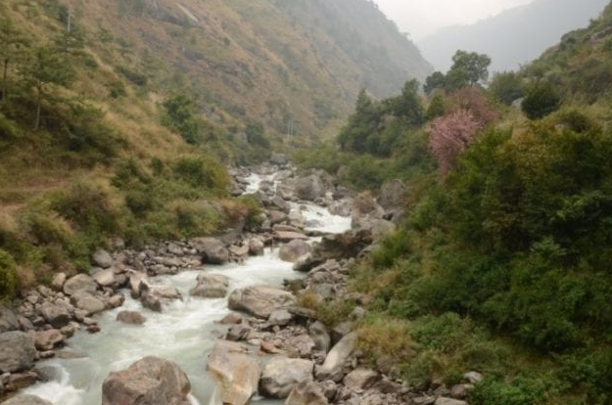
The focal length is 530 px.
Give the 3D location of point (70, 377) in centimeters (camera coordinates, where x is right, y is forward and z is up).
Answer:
(-706, 1639, -530)

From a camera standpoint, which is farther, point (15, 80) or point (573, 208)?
point (15, 80)

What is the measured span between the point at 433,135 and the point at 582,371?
2126 centimetres

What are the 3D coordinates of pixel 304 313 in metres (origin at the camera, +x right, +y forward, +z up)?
(-0.06, 20.97, -4.41)

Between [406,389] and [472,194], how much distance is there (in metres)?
8.92

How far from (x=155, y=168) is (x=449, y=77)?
134 feet

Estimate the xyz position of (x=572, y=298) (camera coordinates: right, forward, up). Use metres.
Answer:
(7.85, 15.05, -2.83)

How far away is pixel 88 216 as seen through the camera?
28.2m

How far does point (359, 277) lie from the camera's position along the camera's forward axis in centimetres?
2388

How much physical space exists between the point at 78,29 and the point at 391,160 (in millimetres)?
40496

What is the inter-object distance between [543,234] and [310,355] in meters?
9.08

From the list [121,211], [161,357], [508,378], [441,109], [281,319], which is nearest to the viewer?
[508,378]

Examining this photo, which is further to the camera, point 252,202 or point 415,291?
point 252,202

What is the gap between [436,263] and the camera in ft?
68.8

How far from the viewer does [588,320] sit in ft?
48.1

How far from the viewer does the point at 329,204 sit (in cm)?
4885

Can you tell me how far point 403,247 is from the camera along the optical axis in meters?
24.1

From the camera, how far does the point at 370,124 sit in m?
64.9

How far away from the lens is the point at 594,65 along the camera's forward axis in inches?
1670

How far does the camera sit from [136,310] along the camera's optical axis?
2228cm

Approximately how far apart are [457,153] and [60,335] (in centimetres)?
2155

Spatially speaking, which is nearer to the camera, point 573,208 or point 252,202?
point 573,208

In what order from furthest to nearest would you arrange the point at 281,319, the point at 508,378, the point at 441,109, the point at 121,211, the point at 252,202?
the point at 441,109 → the point at 252,202 → the point at 121,211 → the point at 281,319 → the point at 508,378
